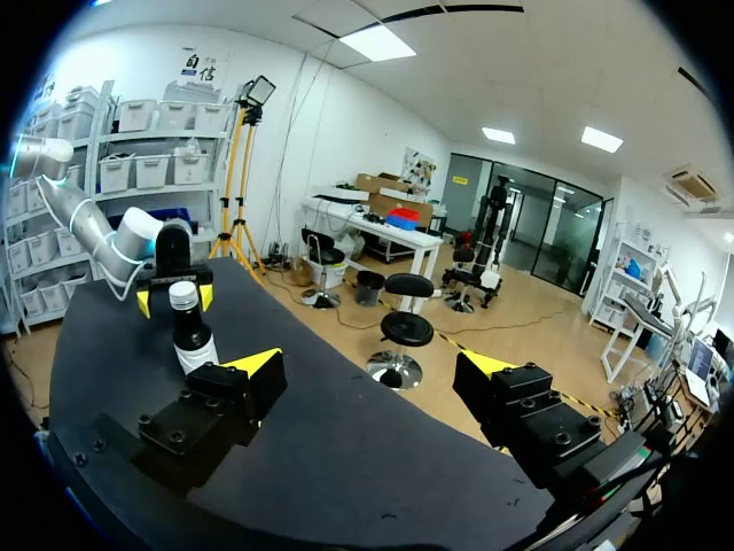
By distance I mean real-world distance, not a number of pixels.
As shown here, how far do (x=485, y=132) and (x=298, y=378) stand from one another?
14.472 feet

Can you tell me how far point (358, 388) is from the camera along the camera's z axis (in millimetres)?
401

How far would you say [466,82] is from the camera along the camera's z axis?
1.970 metres

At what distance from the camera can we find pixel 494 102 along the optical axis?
2228 mm

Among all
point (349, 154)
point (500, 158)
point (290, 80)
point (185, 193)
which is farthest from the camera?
point (500, 158)

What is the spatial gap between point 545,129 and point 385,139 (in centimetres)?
243.6

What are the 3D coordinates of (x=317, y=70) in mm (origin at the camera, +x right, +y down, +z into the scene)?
(-655, -2357, 2021)

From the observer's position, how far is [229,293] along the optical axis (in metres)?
0.590

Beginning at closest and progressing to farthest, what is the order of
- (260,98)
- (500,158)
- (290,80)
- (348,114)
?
(260,98)
(290,80)
(348,114)
(500,158)

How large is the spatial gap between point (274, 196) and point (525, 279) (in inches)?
172.33

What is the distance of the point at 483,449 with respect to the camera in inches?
10.88

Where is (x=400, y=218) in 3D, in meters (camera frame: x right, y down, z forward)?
(0.235, -0.469, 2.032)

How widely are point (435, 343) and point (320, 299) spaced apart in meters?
1.067

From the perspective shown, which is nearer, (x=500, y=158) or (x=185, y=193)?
(x=185, y=193)

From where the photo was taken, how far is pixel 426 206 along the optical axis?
3275mm

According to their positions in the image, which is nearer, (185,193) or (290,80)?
(185,193)

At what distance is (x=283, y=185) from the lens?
245.9cm

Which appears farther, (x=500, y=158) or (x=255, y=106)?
(x=500, y=158)

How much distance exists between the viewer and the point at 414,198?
120.44 inches

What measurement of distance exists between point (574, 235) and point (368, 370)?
4.725 m

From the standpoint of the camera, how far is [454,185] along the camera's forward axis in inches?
198.49

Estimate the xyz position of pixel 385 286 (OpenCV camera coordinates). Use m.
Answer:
(0.074, 0.076, 1.430)

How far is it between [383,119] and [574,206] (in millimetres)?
3939
